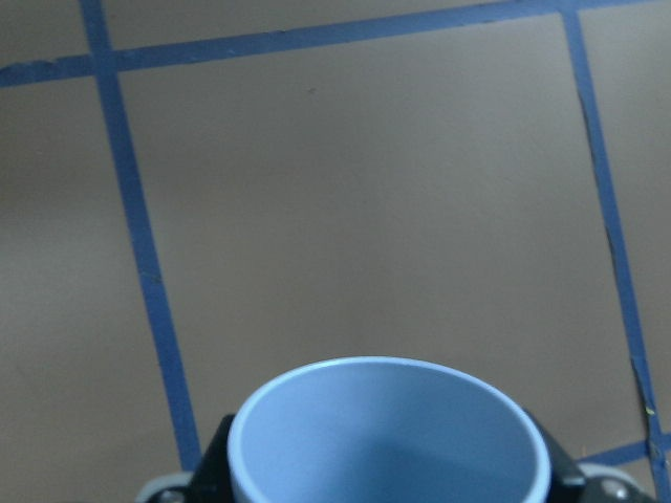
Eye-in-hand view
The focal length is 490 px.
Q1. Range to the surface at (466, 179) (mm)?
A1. 249 mm.

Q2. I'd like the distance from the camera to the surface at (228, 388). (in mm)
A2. 229 mm.

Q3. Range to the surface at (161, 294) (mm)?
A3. 225 mm.

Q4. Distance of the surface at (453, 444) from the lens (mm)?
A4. 133 mm.

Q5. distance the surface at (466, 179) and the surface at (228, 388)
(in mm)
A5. 156 mm.

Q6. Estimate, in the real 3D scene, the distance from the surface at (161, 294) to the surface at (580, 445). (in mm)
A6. 229 mm.

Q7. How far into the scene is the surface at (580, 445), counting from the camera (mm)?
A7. 258 mm.

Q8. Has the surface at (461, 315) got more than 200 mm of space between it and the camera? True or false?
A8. True.

